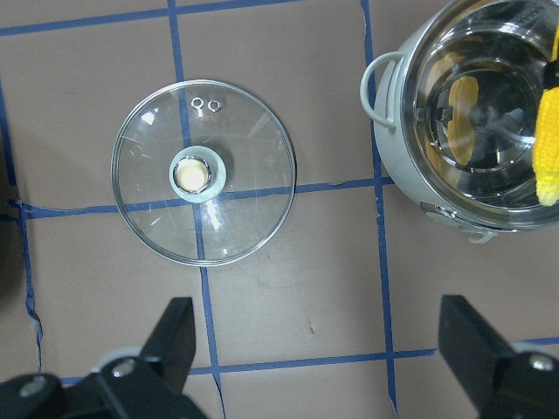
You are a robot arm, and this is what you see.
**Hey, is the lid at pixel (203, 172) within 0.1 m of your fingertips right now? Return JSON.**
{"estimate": false}

